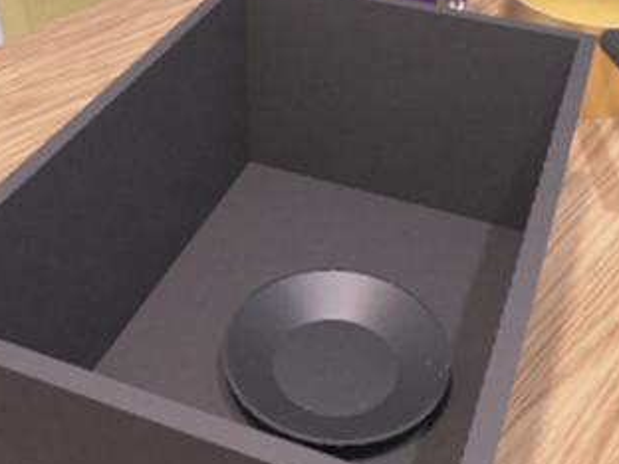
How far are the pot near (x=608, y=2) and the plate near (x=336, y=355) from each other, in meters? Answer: 0.546
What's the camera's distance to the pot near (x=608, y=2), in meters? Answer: 0.849
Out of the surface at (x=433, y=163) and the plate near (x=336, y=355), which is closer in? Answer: plate near (x=336, y=355)
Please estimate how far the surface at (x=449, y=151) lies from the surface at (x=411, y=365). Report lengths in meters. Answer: 0.183
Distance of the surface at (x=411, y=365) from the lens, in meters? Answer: 0.514
